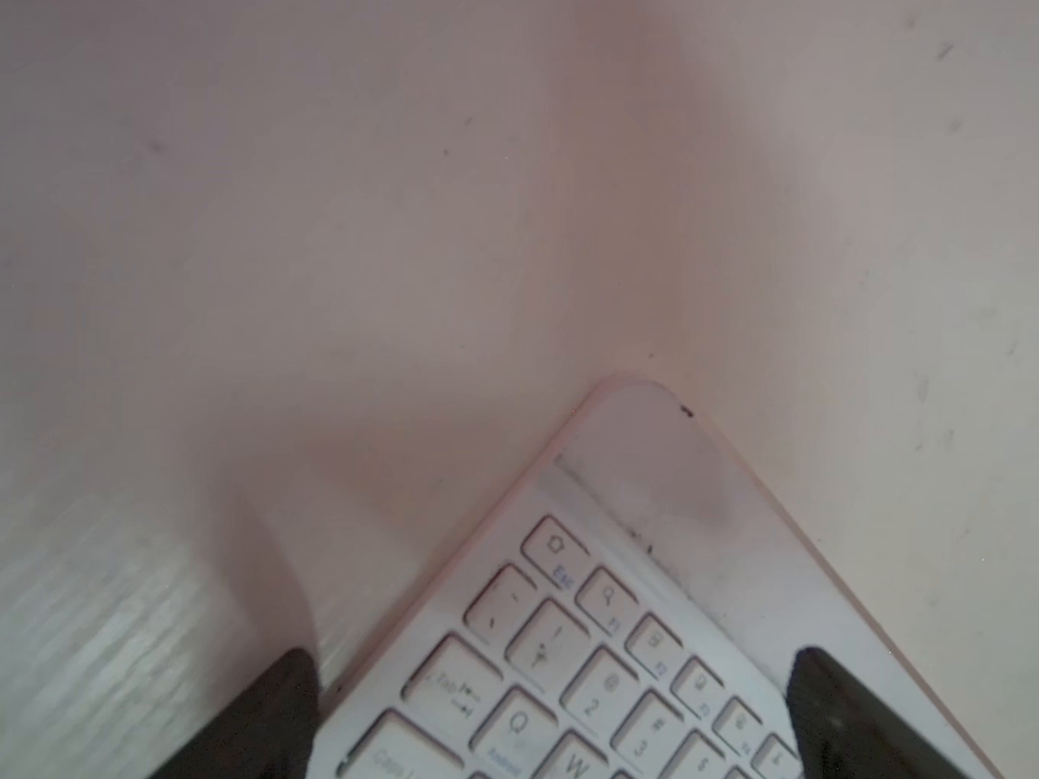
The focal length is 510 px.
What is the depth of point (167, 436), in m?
0.086
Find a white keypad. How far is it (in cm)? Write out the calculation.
Location: (563, 559)
Opposite edges: (533, 531), (584, 578)
Size in pixels = sqrt((584 - 533)^2 + (578 - 531)^2) = 69 px
Physical size: about 1.5 cm
Depth = focal length * physical size / size in pixels = 510 * 1.5 / 69 = 11.1 cm
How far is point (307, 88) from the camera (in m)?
0.088
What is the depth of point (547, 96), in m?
0.101
